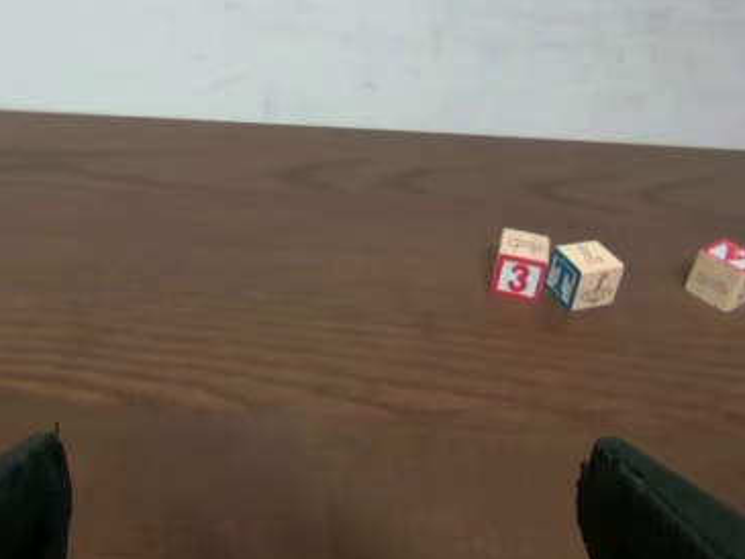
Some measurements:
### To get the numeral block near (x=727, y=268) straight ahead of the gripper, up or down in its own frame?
down

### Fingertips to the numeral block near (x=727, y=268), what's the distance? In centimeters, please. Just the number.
38.6

